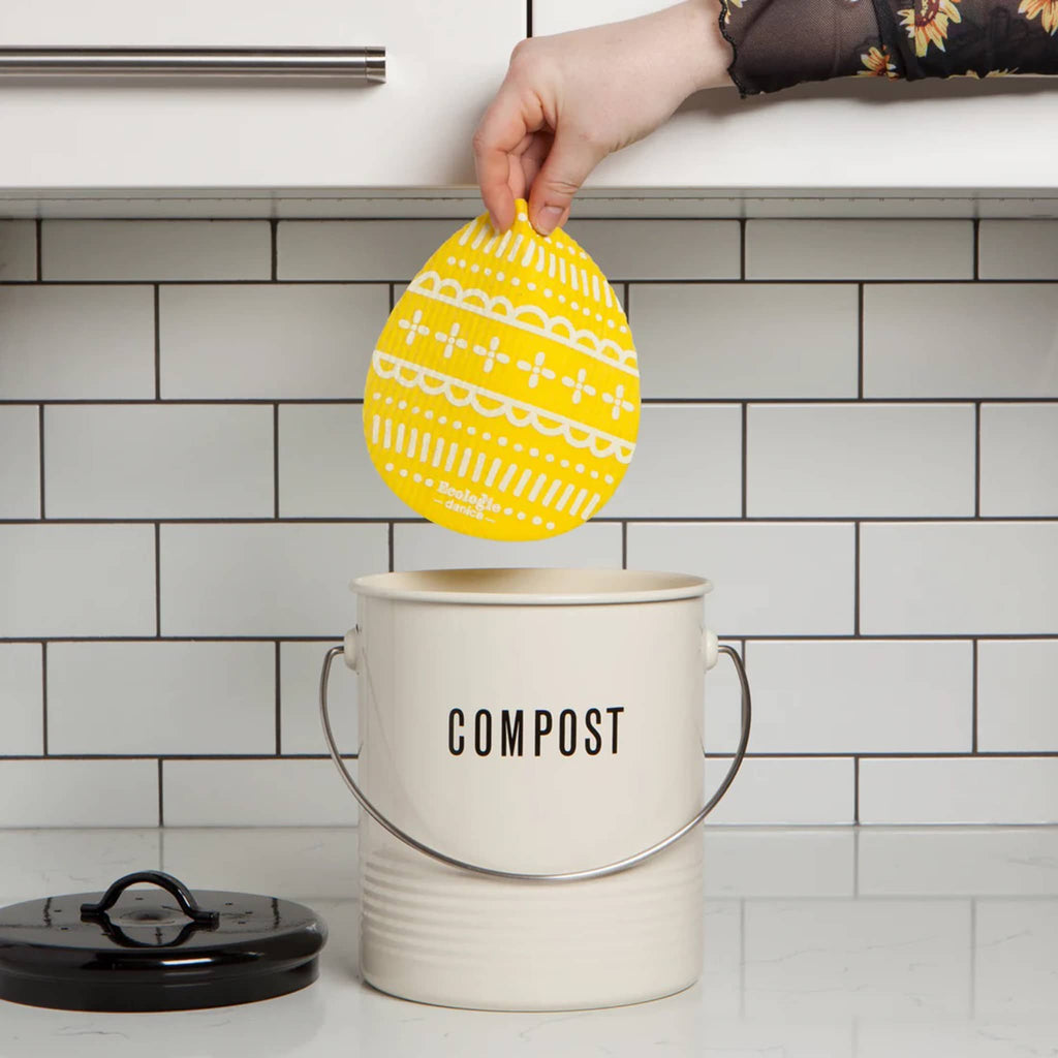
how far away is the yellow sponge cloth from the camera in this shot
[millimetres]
1143 millimetres

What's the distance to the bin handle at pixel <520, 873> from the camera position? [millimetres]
1105 millimetres

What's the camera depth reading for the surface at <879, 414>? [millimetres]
1560 millimetres

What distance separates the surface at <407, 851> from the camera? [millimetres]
1126 millimetres

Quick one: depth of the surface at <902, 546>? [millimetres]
1566 millimetres

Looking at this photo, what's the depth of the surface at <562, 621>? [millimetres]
1095 millimetres

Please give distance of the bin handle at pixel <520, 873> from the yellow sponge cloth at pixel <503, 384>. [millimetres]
270 millimetres

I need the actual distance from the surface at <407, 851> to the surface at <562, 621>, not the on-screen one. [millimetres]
157 millimetres

